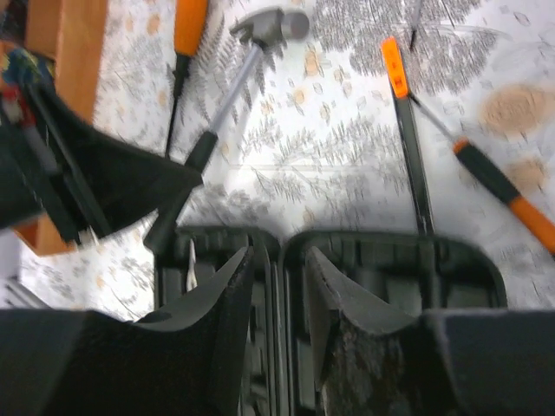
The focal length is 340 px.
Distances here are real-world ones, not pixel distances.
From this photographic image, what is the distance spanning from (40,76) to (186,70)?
205 millimetres

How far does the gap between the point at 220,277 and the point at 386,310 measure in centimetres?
5.0

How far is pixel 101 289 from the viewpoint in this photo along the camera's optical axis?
458mm

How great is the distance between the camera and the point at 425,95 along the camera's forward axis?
0.720ft

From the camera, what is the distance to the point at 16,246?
0.647 m

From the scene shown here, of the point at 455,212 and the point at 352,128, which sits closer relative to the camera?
the point at 455,212

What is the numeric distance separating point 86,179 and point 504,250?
0.254 m

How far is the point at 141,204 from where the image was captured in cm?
23.7

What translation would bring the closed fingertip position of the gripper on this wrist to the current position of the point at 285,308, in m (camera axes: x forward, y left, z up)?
(0.107, -0.005, -0.054)

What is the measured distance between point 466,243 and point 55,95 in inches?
9.44

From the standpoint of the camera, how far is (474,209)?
0.208 metres

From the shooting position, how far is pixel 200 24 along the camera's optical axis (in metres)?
0.313

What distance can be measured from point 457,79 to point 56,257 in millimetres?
581

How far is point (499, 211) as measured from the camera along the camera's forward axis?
201mm

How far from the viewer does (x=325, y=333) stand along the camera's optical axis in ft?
0.279

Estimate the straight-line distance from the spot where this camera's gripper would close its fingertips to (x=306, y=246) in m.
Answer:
0.110

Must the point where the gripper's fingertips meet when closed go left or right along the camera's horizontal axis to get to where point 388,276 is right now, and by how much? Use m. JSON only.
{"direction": "right", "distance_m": 0.071}

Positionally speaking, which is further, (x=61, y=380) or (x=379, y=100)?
(x=379, y=100)

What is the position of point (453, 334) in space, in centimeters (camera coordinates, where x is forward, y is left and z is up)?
(3.2, -1.6, -1.2)

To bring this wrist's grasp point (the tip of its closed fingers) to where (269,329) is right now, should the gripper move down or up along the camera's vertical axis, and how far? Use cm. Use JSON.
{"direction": "down", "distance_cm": 7.3}

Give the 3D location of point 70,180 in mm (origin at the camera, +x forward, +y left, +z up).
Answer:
(197, 123, 18)

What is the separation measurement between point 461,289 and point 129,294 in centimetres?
37.6

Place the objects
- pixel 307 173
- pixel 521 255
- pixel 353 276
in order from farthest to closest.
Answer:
pixel 307 173 → pixel 353 276 → pixel 521 255

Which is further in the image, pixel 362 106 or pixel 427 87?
pixel 362 106

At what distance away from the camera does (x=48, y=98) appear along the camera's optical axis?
182mm

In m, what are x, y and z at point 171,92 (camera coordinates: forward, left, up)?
(0.355, 0.115, 0.126)

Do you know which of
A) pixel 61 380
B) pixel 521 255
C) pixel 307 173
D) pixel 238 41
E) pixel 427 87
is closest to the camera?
pixel 61 380
